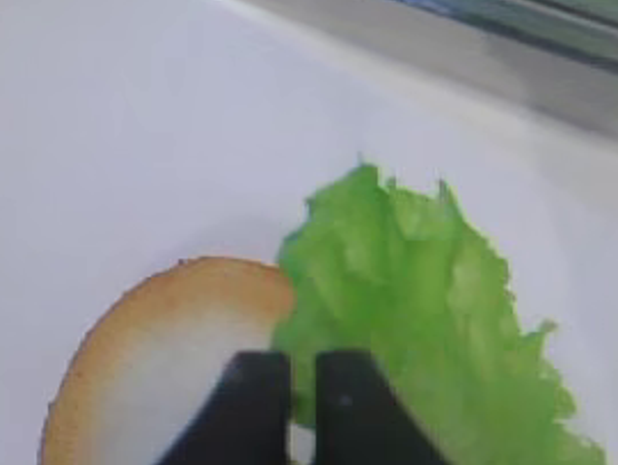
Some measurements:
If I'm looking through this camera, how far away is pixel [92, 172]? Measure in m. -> ~0.307 m.
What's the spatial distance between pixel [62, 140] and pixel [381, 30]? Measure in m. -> ~0.100 m.
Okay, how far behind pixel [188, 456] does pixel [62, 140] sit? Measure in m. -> ~0.221 m.
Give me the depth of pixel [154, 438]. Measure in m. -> ~0.256 m.
